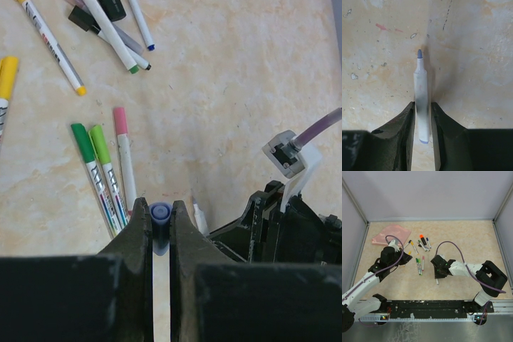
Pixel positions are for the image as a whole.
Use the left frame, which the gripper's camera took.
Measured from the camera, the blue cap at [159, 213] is 12.2 centimeters away.
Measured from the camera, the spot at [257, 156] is 45.8 centimeters away.
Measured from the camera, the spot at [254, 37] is 48.2 centimeters away.
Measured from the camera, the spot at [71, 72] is 28.1 centimeters away.
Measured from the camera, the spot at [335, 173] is 61.0 centimeters away.
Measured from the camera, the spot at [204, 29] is 41.1 centimeters away.
